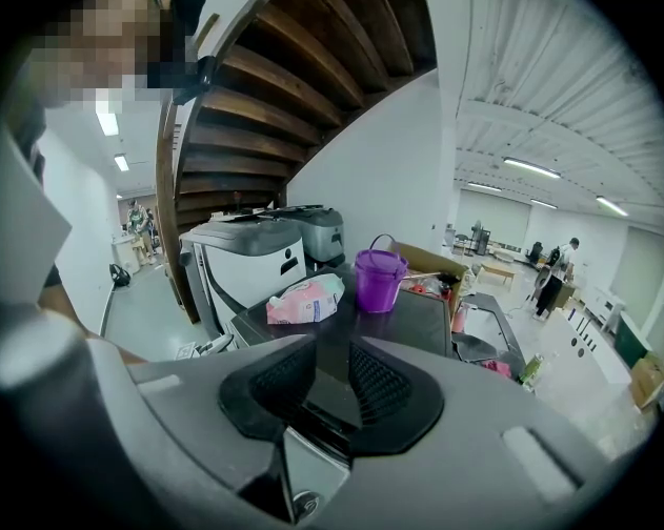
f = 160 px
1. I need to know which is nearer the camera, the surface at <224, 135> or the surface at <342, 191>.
surface at <224, 135>
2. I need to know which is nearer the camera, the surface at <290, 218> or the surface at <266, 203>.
surface at <290, 218>
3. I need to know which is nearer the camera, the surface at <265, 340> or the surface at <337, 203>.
surface at <265, 340>
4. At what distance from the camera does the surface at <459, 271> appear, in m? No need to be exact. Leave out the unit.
0.9
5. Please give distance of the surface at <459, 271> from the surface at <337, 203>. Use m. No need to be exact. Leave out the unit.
1.3
